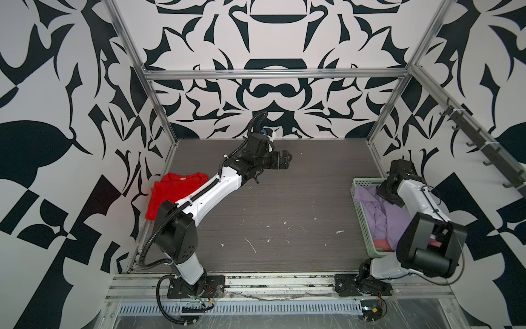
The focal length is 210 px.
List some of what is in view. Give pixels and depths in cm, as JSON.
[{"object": "aluminium frame back crossbar", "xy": [150, 75], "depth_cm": 95.3}]
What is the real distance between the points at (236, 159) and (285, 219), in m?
0.448
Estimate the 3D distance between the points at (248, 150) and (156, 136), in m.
0.704
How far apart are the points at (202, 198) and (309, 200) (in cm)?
61.1
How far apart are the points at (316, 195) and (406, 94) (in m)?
0.653
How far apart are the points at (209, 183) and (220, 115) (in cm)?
70.9
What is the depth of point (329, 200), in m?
0.982
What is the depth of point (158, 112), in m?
1.101
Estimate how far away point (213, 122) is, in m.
1.187
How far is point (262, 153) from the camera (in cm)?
65.1
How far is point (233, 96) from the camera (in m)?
1.070
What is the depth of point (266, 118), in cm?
117.9
